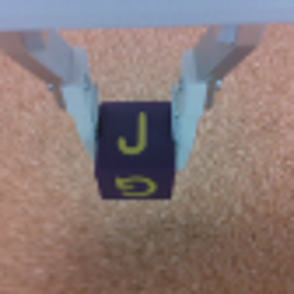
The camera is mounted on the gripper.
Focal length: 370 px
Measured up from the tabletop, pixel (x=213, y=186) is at zero centimetres.
